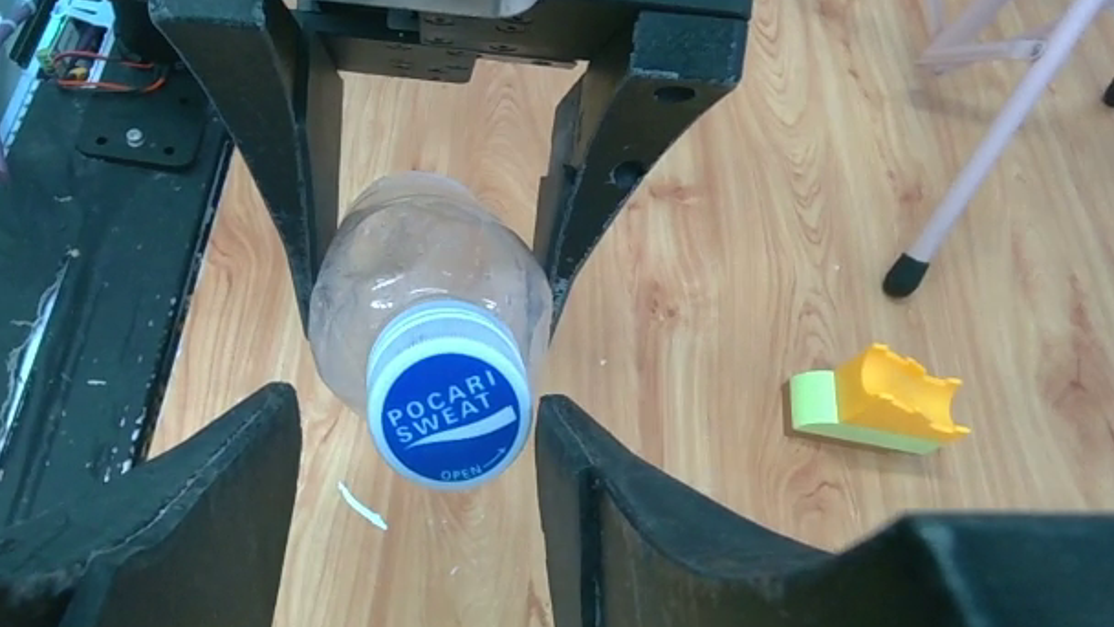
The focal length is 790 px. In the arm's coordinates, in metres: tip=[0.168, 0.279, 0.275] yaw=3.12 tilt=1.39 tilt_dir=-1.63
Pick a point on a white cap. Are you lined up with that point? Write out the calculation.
White cap: pixel (451, 413)
Spot straight below the gripper: (415, 407)
Gap right in the picture ~ 0.005 m
Gap up in the picture ~ -0.004 m
Picture right, in the arm's axes = (cos(yaw), sin(yaw)) = (cos(3.12), sin(3.12)) = (-1.000, 0.022)
Picture up, in the arm's axes = (-sin(yaw), cos(yaw)) = (-0.022, -1.000)
Move = gap right * picture right + gap up * picture up = 0.005 * (-1.000, 0.022) + (-0.004) * (-0.022, -1.000) = (-0.005, 0.004) m
Target = tip + move = (0.168, 0.279) + (-0.005, 0.004) = (0.163, 0.283) m
Length of the move = sqrt((-0.005)**2 + 0.004**2) = 0.006 m
Lined up (within 0.02 m)? 0.006 < 0.02, so yes
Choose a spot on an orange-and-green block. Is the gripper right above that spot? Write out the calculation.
Orange-and-green block: pixel (873, 400)
Spot straight below the gripper: (415, 407)
Gap right in the picture ~ 0.262 m
Gap up in the picture ~ 0.099 m
Picture right, in the arm's axes = (cos(yaw), sin(yaw)) = (cos(3.12), sin(3.12)) = (-1.000, 0.022)
Picture up, in the arm's axes = (-sin(yaw), cos(yaw)) = (-0.022, -1.000)
Move = gap right * picture right + gap up * picture up = 0.262 * (-1.000, 0.022) + 0.099 * (-0.022, -1.000) = (-0.264, -0.093) m
Target = tip + move = (0.168, 0.279) + (-0.264, -0.093) = (-0.096, 0.186) m
Length of the move = sqrt((-0.264)**2 + (-0.093)**2) = 0.280 m
Lined up (within 0.02 m)? 0.280 >= 0.02, so no
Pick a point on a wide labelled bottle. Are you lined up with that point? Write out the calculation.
Wide labelled bottle: pixel (429, 303)
Spot straight below the gripper: (415, 407)
Gap right in the picture ~ 0.003 m
Gap up in the picture ~ 0.023 m
Picture right, in the arm's axes = (cos(yaw), sin(yaw)) = (cos(3.12), sin(3.12)) = (-1.000, 0.022)
Picture up, in the arm's axes = (-sin(yaw), cos(yaw)) = (-0.022, -1.000)
Move = gap right * picture right + gap up * picture up = 0.003 * (-1.000, 0.022) + 0.023 * (-0.022, -1.000) = (-0.004, -0.023) m
Target = tip + move = (0.168, 0.279) + (-0.004, -0.023) = (0.164, 0.256) m
Length of the move = sqrt((-0.004)**2 + (-0.023)**2) = 0.023 m
Lined up (within 0.02 m)? 0.023 >= 0.02, so no
